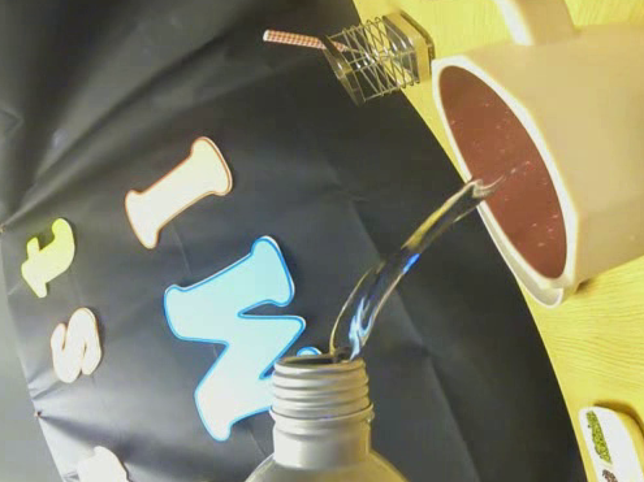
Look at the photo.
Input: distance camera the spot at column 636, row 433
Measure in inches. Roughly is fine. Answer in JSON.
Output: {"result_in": 9}
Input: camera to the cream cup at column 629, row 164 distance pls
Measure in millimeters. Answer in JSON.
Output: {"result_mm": 73}
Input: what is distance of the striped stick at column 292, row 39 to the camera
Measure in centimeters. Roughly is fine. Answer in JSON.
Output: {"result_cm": 40}
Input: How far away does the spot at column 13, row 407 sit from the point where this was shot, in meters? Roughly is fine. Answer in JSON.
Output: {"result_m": 1.07}
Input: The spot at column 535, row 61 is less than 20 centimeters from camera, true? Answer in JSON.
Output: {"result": true}
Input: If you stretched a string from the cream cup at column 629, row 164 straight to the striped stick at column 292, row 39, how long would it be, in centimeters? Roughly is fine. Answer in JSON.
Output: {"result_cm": 41}
